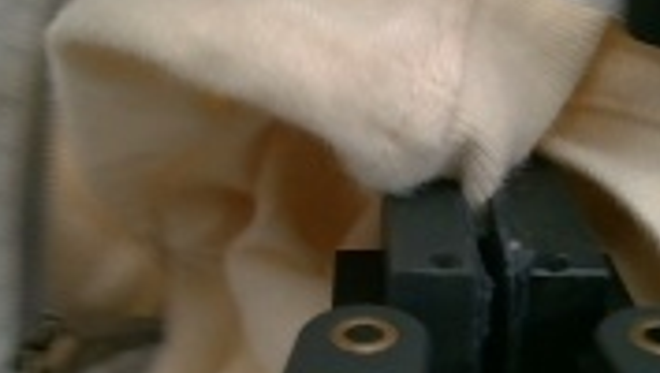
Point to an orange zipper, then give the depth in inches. Not in this picture.
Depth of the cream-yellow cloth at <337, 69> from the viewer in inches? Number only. 4.0
